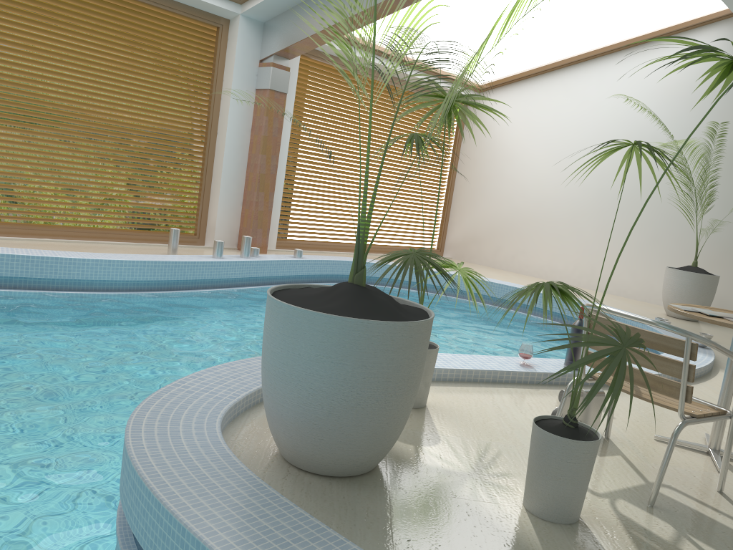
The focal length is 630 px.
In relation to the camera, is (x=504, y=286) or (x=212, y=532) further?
(x=504, y=286)

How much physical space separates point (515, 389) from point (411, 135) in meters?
1.77

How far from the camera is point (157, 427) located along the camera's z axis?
2.42 m

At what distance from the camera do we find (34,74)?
7054mm

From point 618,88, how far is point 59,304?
8.75m

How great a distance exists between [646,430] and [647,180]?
7247 mm

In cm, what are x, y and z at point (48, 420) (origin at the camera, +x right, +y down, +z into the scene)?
(-157, 71, 313)

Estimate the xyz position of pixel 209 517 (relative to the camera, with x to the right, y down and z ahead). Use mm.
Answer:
(-458, 706, 1851)

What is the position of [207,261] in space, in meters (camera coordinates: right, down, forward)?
(-1.72, -0.15, 6.86)

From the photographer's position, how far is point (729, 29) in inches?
355

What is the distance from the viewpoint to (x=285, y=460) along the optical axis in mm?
2479

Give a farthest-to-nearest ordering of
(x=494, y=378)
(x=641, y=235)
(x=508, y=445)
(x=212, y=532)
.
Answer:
(x=641, y=235), (x=494, y=378), (x=508, y=445), (x=212, y=532)

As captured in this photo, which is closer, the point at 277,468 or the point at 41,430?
the point at 277,468

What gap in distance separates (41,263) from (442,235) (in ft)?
26.4

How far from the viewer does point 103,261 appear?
6.01 metres

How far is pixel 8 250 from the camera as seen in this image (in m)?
5.71

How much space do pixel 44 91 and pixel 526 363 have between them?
6156mm

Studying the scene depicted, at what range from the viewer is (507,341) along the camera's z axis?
664cm

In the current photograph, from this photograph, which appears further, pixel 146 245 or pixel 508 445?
pixel 146 245

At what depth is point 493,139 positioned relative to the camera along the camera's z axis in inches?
463

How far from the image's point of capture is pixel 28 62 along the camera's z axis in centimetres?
704

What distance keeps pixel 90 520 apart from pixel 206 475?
1.94 feet

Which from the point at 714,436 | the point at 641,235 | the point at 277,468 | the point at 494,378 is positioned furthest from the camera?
the point at 641,235
